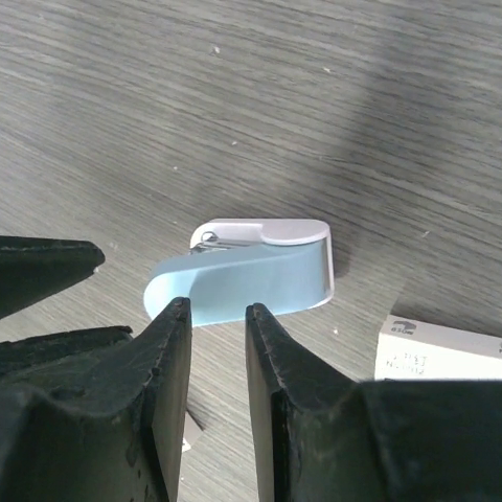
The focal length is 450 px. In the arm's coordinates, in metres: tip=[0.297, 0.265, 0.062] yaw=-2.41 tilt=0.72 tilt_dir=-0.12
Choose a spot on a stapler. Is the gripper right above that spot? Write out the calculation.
Stapler: pixel (257, 260)
Spot straight below the gripper: (223, 305)
Offset right in the image ≈ 0.007 m
Offset up in the image ≈ 0.014 m
Image right, in the arm's axes = (cos(yaw), sin(yaw)) = (cos(-2.41), sin(-2.41)) = (-0.744, -0.668)
Image up, in the arm's axes = (-sin(yaw), cos(yaw)) = (0.668, -0.744)
Move = offset right × image right + offset up × image up = 0.007 × (-0.744, -0.668) + 0.014 × (0.668, -0.744) = (0.004, -0.015) m
Goal = tip + move = (0.297, 0.265) + (0.004, -0.015) = (0.301, 0.250) m
Distance to move = √(0.004² + (-0.015)²) = 0.016 m
Lined up (within 0.02 m)? 0.016 < 0.02, so yes
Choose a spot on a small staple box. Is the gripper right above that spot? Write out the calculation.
Small staple box: pixel (426, 350)
Spot straight below the gripper: (223, 305)
Offset right in the image ≈ 0.062 m
Offset up in the image ≈ -0.015 m
Image right, in the arm's axes = (cos(yaw), sin(yaw)) = (cos(-2.41), sin(-2.41)) = (-0.744, -0.668)
Image up, in the arm's axes = (-sin(yaw), cos(yaw)) = (0.668, -0.744)
Move = offset right × image right + offset up × image up = 0.062 × (-0.744, -0.668) + (-0.015) × (0.668, -0.744) = (-0.056, -0.030) m
Goal = tip + move = (0.297, 0.265) + (-0.056, -0.030) = (0.241, 0.235) m
Distance to move = √((-0.056)² + (-0.030)²) = 0.064 m
Lined up (within 0.02 m)? 0.064 ≥ 0.02, so no
